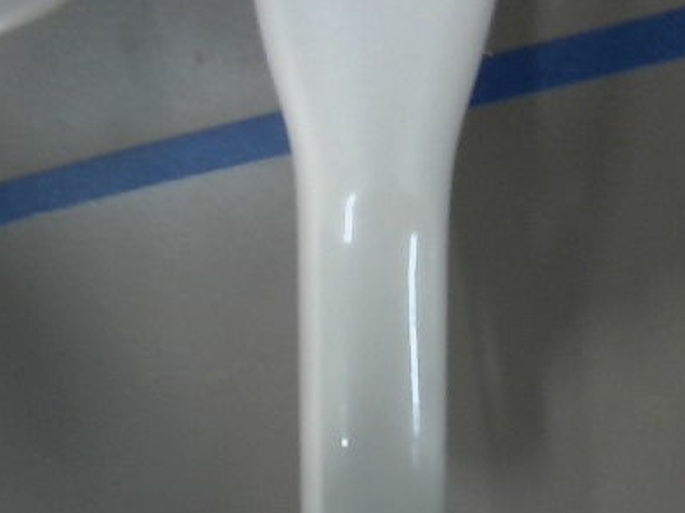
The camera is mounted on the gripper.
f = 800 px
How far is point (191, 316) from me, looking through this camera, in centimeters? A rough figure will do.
About 20 centimeters.
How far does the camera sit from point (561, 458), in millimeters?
Around 215 millimeters.
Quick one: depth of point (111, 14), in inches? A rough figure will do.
That's 7 inches.
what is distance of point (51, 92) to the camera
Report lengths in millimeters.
About 179 millimeters.
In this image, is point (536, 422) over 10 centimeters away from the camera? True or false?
True.
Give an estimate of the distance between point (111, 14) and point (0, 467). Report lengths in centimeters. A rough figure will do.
About 14 centimeters apart.
